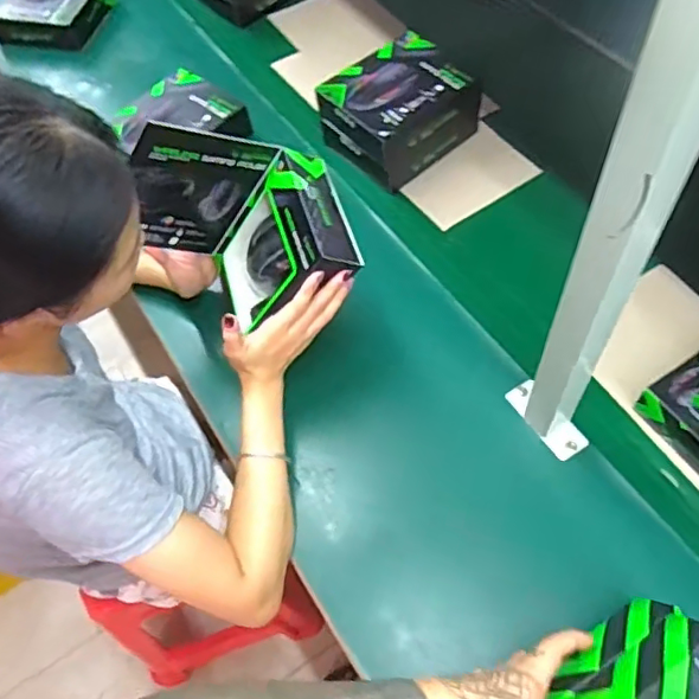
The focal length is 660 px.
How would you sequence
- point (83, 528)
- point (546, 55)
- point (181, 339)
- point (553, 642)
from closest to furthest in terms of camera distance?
point (553, 642), point (83, 528), point (181, 339), point (546, 55)

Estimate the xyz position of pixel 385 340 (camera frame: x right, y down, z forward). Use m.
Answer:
(0.044, -0.011, 0.801)

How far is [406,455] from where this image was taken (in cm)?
77.4

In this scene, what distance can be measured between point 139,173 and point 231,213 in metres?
0.14

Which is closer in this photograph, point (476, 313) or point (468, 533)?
point (468, 533)

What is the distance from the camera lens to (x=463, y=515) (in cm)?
73.9

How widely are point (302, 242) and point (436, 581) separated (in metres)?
0.40

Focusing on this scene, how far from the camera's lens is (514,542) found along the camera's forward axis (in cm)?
71.1

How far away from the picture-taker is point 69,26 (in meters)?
1.16

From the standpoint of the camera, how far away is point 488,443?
75.3cm

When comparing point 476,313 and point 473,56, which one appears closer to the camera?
point 476,313

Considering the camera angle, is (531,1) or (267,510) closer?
(267,510)

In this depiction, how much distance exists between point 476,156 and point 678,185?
563mm

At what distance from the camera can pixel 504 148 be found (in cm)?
96.6

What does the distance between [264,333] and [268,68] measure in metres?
0.62

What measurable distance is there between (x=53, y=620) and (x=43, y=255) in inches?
44.48

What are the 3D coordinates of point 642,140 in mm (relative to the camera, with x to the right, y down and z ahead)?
(176, -125, 394)

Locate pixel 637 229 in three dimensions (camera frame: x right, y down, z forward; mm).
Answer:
(196, -82, 446)

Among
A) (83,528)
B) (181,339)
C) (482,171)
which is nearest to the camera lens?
(83,528)

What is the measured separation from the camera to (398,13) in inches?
49.94

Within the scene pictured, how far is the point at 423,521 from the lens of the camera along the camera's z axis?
75.0cm

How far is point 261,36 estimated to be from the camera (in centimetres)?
115.4

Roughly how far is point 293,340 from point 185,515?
0.20 m
